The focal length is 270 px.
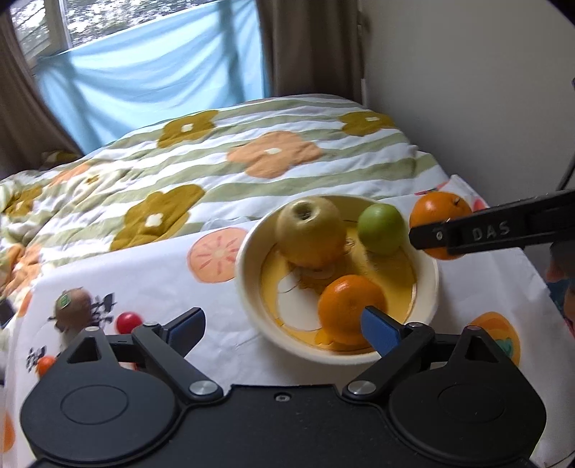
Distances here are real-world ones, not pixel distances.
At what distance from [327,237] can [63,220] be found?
979 millimetres

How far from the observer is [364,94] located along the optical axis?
1238 millimetres

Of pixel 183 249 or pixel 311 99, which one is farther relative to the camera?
pixel 311 99

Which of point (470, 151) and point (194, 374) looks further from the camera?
point (470, 151)

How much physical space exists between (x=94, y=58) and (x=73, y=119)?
15.58 inches

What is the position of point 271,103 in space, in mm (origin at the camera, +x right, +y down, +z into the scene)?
(-50, -638, 1048)

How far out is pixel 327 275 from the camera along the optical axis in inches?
10.79

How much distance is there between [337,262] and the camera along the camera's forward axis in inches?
11.15

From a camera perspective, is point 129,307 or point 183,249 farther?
point 183,249

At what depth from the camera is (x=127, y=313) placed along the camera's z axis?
0.24 metres

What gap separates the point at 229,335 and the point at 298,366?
0.07 metres

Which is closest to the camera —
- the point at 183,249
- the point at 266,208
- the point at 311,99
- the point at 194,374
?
the point at 194,374

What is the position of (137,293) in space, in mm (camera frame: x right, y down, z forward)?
(-174, 52, 285)

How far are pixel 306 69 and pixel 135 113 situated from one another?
98.3cm

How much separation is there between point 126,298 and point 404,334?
30.0 centimetres

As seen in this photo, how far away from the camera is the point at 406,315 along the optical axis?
0.23 metres

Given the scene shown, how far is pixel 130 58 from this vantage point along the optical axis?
99.5 centimetres

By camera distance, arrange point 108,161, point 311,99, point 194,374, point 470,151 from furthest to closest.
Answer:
point 311,99
point 108,161
point 470,151
point 194,374

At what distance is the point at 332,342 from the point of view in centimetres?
22.2

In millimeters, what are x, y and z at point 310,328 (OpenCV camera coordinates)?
(25, 72, 238)

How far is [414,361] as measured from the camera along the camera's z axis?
76 millimetres

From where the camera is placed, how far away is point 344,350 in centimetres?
21.4

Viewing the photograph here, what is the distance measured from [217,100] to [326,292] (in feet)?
4.89
